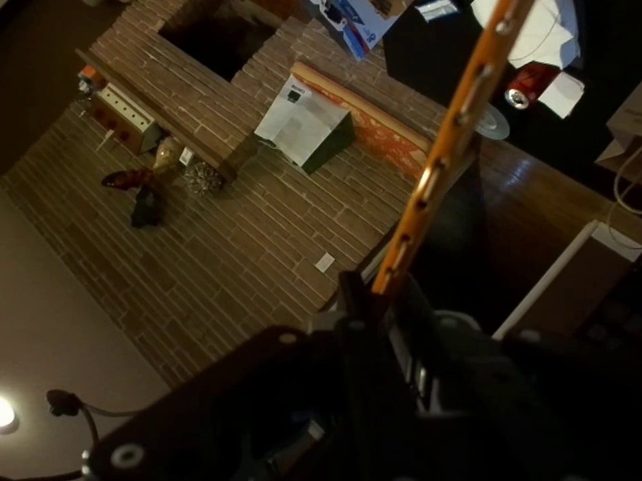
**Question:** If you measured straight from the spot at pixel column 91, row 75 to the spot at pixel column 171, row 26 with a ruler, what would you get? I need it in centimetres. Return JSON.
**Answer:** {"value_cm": 74.1}

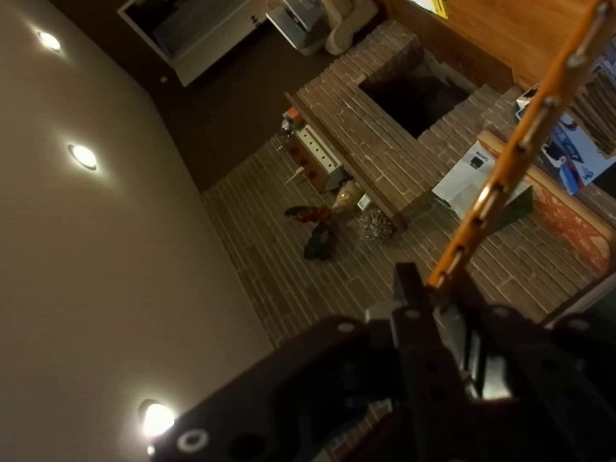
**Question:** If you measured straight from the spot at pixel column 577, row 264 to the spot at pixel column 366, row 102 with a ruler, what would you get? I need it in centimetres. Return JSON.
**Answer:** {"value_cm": 201.8}

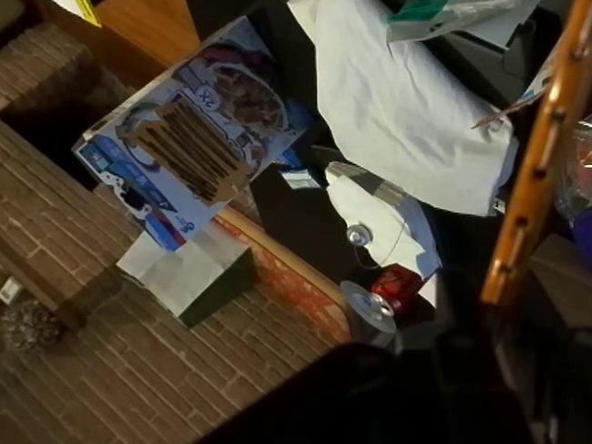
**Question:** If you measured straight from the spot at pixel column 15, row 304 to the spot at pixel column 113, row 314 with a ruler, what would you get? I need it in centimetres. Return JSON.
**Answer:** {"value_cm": 43.8}

